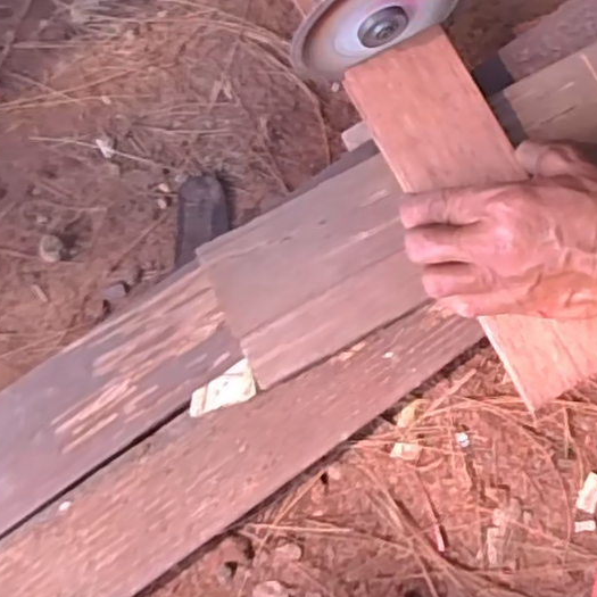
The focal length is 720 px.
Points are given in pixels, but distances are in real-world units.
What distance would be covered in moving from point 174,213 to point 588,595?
14.19 inches

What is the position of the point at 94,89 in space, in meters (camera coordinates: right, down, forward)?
(-0.145, -0.155, 0.542)

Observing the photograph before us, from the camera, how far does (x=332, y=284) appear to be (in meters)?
0.427

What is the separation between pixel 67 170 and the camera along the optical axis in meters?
0.541

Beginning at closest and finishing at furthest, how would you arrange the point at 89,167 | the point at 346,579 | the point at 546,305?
the point at 546,305, the point at 346,579, the point at 89,167

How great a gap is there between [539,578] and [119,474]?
0.840ft

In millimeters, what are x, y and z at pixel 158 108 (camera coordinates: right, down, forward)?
(-98, -140, 533)

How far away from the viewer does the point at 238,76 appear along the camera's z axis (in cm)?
51.5

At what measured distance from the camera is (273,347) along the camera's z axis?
42.9cm

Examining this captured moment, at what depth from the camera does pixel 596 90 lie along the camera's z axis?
16.09 inches

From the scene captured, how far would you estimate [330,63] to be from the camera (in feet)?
1.307

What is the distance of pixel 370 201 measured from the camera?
0.425 meters

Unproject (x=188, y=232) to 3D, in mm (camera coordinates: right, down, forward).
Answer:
(-71, -48, 508)

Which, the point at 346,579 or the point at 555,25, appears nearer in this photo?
the point at 555,25

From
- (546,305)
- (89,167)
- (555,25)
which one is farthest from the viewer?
(89,167)

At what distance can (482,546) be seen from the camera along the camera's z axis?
46.6cm

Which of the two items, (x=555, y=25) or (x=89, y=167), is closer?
(x=555, y=25)

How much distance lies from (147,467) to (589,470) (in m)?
0.264

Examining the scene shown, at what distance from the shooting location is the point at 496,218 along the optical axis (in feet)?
1.127

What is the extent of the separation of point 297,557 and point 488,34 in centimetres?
36.7

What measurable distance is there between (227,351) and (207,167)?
141 mm

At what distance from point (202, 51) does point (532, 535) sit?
0.392 m
